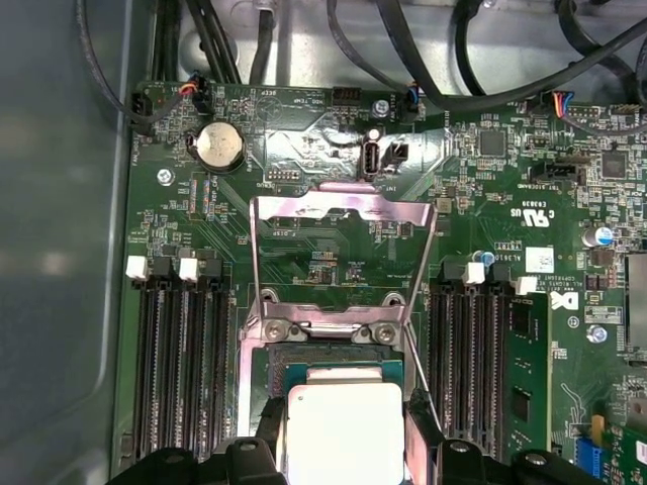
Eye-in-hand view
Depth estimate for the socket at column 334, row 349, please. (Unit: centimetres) The camera is separated from the socket at column 334, row 349 by 16.8 centimetres.
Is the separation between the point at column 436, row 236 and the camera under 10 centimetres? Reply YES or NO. NO
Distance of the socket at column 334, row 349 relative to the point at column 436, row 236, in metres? The straight-line distance between the point at column 436, row 236 and the socket at column 334, row 349 is 0.067 metres.
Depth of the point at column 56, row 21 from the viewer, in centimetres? The estimated depth of the point at column 56, row 21 from the camera is 12.6 centimetres.
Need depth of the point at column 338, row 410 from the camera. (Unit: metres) The distance from the camera to the point at column 338, row 410 is 0.148 metres.
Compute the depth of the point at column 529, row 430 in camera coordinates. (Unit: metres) Measured from the camera, the point at column 529, row 430 is 0.154 metres away.
